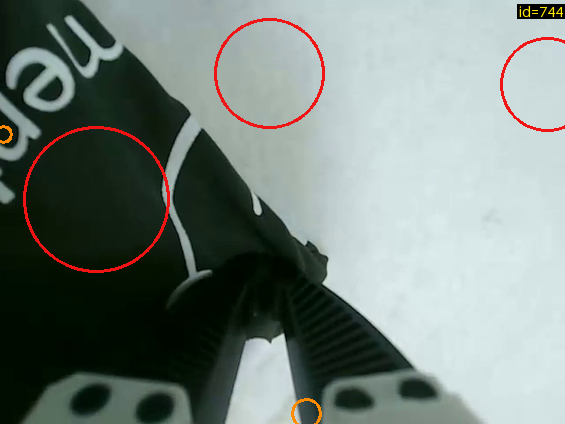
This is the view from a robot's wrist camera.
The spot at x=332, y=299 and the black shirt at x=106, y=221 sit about 67 millimeters from each other.
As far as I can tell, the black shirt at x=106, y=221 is 114 millimeters from the camera.
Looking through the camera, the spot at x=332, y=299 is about 108 millimeters away.
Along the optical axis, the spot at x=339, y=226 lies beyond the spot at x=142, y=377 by 51 millimeters.
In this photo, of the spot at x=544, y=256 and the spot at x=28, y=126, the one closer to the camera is the spot at x=28, y=126.
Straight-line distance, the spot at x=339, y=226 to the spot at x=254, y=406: 64 millimeters.
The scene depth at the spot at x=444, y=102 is 139 millimeters.
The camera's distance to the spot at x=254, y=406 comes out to 129 millimeters.
